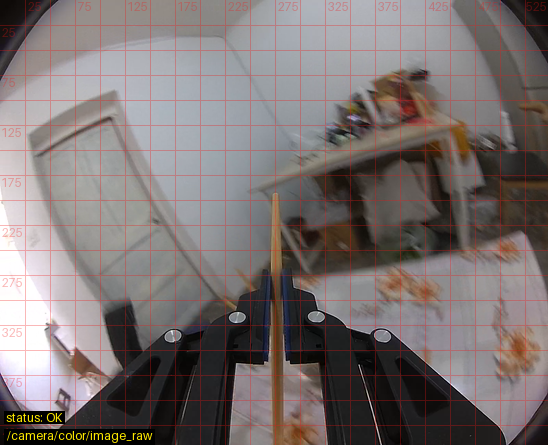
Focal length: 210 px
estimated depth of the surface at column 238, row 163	1.91 m
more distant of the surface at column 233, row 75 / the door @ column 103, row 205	the surface at column 233, row 75
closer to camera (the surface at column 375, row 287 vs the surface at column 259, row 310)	the surface at column 259, row 310
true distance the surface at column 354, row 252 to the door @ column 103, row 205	1.93 m
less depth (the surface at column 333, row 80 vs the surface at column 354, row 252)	the surface at column 354, row 252
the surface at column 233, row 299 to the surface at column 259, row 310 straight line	1.77 m
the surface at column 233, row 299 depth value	1.70 m
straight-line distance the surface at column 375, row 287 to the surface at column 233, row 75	2.59 m
